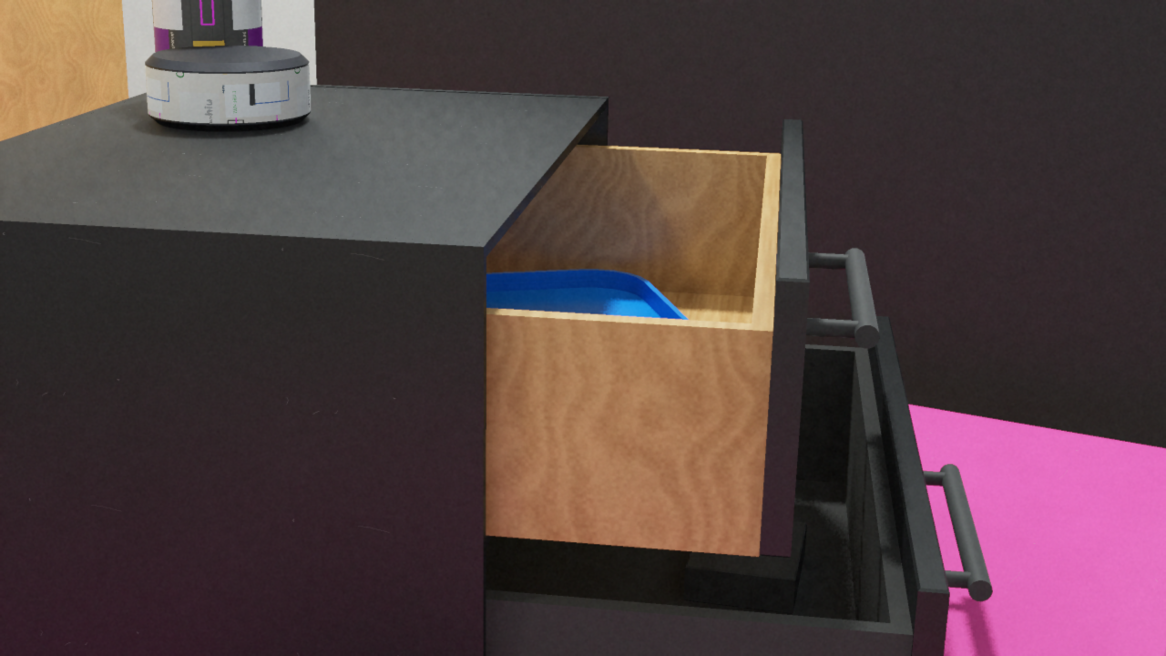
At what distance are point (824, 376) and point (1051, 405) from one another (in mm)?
311

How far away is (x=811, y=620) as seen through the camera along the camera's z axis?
578mm

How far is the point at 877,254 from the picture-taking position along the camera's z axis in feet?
3.84

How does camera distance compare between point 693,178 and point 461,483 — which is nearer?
point 461,483

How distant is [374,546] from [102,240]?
0.16 m

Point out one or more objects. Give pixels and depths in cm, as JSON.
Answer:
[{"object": "can", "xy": [228, 87], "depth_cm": 74.6}]

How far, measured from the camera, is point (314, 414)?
564 millimetres

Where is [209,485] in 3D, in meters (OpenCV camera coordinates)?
(-0.147, 0.062, 0.579)

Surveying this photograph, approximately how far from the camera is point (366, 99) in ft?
2.86

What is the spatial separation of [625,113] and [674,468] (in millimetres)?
713

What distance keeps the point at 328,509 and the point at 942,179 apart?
69.6 centimetres

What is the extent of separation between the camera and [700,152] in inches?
34.80

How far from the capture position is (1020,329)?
1135 millimetres

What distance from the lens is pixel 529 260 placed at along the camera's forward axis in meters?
0.92

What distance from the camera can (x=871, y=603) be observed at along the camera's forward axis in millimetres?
673

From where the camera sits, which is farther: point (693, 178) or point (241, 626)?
point (693, 178)

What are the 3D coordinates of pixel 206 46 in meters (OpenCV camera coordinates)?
(-0.207, -0.154, 0.810)

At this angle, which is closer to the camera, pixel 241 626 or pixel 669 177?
pixel 241 626
